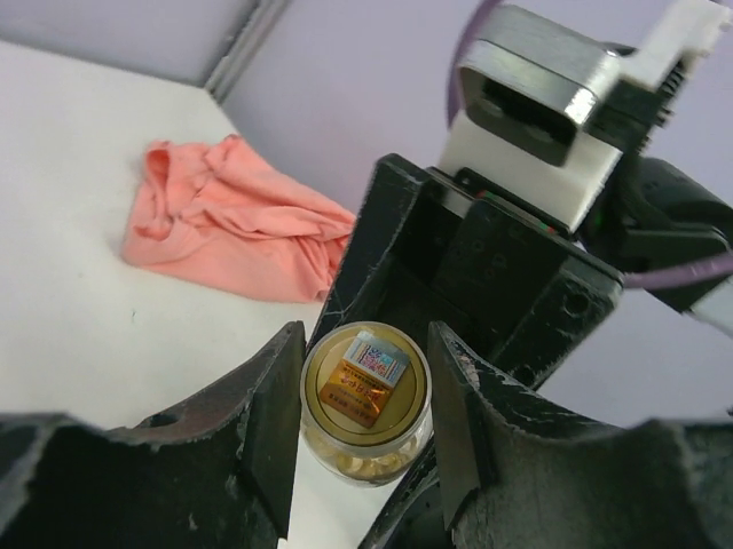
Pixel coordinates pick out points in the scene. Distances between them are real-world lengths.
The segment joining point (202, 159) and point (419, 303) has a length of 496 millimeters.
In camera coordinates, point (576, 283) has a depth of 145 millimeters.
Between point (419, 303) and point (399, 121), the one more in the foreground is point (419, 303).
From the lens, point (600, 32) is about 569 millimeters away.
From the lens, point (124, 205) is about 499 millimeters away.
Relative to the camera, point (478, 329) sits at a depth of 188 millimeters.
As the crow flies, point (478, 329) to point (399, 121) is 587 millimeters.
